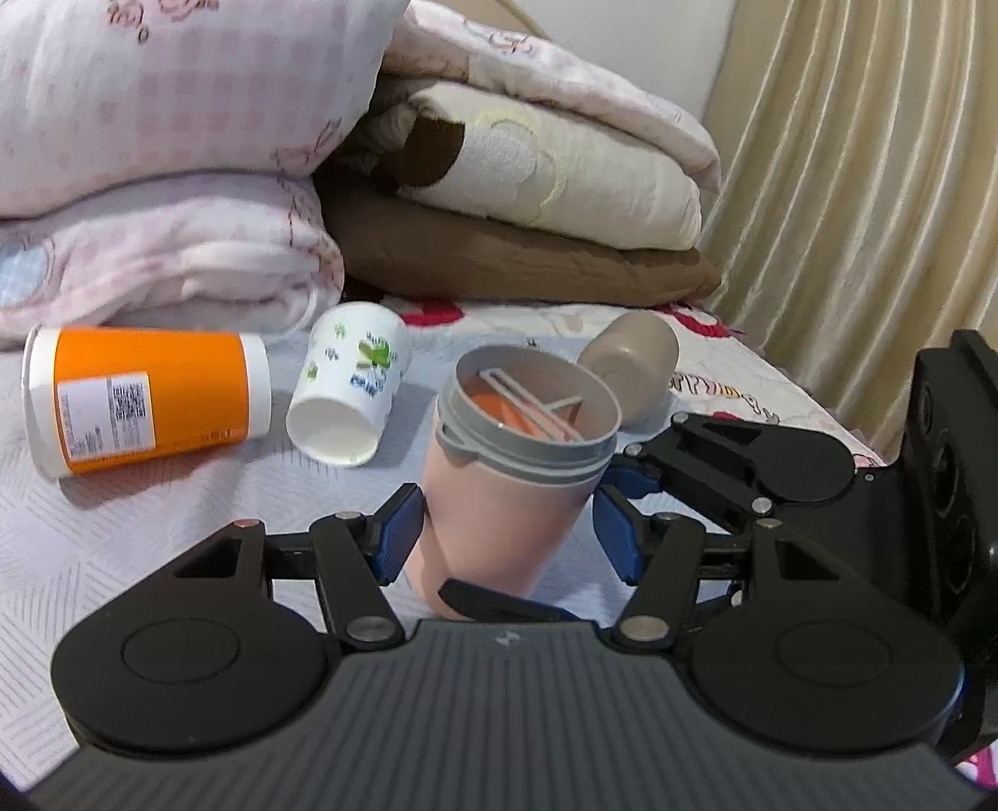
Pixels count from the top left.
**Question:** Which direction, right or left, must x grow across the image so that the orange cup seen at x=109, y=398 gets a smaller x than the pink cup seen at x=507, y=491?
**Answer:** Right.

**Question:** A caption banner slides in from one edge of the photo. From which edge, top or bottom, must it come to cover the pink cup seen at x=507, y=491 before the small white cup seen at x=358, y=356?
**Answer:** Bottom.

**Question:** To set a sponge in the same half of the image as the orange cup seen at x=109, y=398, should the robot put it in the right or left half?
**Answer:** Left.

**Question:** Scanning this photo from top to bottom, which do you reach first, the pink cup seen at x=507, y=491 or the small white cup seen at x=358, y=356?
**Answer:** The small white cup.

